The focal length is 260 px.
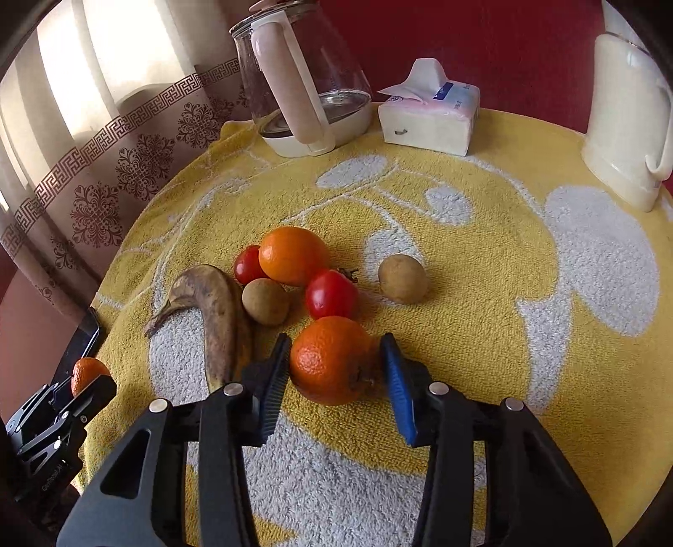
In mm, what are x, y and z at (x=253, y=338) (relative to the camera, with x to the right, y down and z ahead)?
(-46, 36, 140)

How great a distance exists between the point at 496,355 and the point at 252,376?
0.368 ft

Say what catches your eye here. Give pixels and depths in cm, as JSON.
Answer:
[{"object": "brown-spotted banana", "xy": [215, 312], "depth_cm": 13.4}]

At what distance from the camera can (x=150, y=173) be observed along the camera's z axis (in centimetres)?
42.5

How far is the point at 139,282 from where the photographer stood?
22.2 cm

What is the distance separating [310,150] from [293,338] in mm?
210

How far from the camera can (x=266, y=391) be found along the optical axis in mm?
79

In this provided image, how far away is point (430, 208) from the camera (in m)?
0.165

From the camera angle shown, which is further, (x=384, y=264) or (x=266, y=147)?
(x=266, y=147)

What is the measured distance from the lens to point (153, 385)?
14.1cm

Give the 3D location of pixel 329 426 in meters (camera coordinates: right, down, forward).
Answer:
(-0.002, 0.071, 0.107)

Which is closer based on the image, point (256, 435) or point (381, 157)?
point (256, 435)

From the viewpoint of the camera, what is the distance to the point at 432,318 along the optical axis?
12.7cm

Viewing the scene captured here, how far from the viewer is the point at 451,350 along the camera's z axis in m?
0.114

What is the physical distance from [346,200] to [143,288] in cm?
20.4

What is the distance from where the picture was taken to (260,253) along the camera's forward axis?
0.148 metres

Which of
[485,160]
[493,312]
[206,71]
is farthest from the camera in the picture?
[206,71]

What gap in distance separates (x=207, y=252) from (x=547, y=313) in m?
0.254
